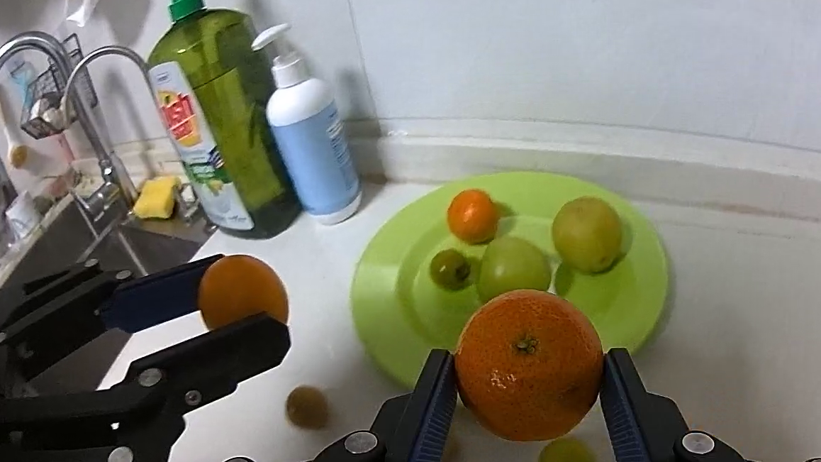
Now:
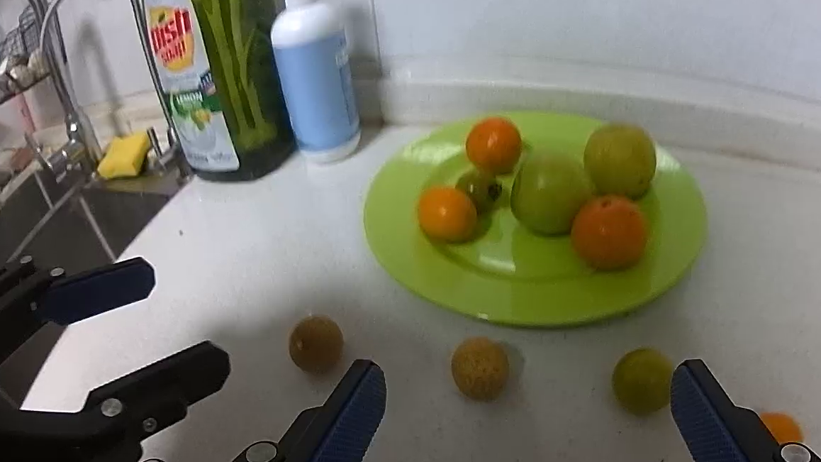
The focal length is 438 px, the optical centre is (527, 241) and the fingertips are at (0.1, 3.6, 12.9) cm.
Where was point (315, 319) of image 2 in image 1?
[306, 388]
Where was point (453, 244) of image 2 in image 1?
[428, 319]
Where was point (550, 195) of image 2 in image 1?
[506, 283]
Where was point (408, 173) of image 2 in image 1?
[396, 243]
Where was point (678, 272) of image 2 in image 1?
[637, 344]
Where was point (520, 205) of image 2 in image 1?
[482, 289]
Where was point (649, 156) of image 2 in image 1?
[613, 234]
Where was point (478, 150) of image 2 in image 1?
[456, 223]
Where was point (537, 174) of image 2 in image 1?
[497, 260]
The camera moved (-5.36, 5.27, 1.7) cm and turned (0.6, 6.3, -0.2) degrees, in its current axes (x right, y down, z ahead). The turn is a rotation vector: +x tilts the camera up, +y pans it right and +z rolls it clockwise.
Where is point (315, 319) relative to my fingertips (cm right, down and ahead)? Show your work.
Match in image 1: (306, 388)
Lens distortion: too large to triangulate
Estimated depth ≈ 19.2 cm
Right of the camera ≈ -10.2 cm
Down from the camera ≈ 3.8 cm
Offset = (right, down, depth) − fingertips = (-10.2, 3.8, 19.2) − (0.1, 3.6, 12.9) = (-10.3, 0.2, 6.3) cm
Between the fingers? no
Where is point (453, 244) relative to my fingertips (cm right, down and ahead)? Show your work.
Match in image 1: (428, 319)
Lens distortion: small
With the camera's turn undone = (428, 319) rotated by (-0.6, -6.3, 0.2) degrees = (375, 326)
Parallax in y = 326 − 244 = 82 px
Pixels from centre = 326 − 241 = 85 px
Depth = (focal length × move down − pixels from centre × move ahead) ÷ parallax = (438 × 5.27 − 85 × 1.7) ÷ 82 = (2308.26 − 144.5) ÷ 82 = 2163.76 ÷ 82 = 26.4 cm
Right of the camera = (x − centre x) × depth ÷ focal length = (453 − 527) × 26.4 ÷ 438 = -4.5 cm
Down from the camera = (y − centre y) × depth ÷ focal length = (244 − 241) × 26.4 ÷ 438 = 0.2 cm
Offset = (right, down, depth) − fingertips = (-4.5, 0.2, 26.4) − (0.1, 3.6, 12.9) = (-4.6, -3.4, 13.5) cm
Between the fingers? no
